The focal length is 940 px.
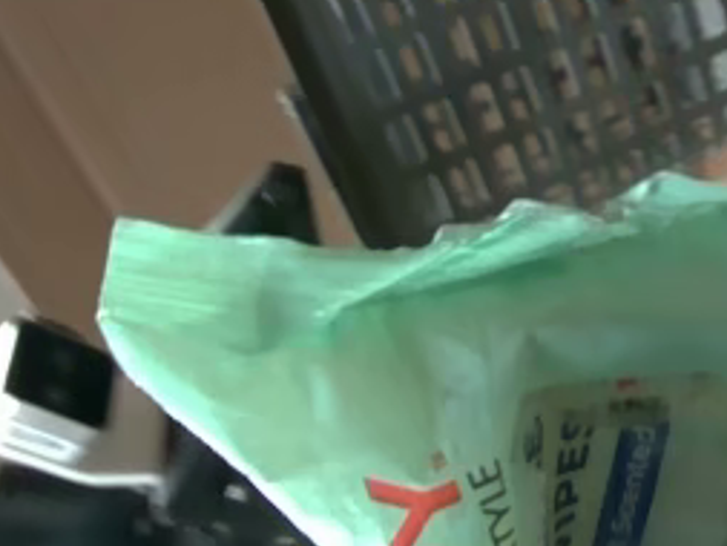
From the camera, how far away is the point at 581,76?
1.633ft

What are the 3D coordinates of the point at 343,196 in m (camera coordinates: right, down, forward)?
(-0.008, -0.040, 0.512)

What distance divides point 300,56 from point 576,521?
1.391ft

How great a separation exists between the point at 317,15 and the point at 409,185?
97 millimetres

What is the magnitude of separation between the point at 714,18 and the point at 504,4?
0.116 metres

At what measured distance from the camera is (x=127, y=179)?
1003 mm

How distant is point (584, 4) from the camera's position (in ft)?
1.594

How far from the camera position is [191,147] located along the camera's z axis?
98.7 centimetres

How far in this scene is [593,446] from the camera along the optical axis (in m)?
0.089

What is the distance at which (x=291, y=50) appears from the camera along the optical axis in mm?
488

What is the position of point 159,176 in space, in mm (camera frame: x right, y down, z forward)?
(-199, -95, 999)

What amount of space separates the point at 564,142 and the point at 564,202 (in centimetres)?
3.5

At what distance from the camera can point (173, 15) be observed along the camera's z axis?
944mm

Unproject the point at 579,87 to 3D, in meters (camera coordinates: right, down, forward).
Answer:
(0.118, -0.101, 0.500)

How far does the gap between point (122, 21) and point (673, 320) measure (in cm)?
92.7

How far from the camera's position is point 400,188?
1.680 ft

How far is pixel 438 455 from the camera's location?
0.250 ft
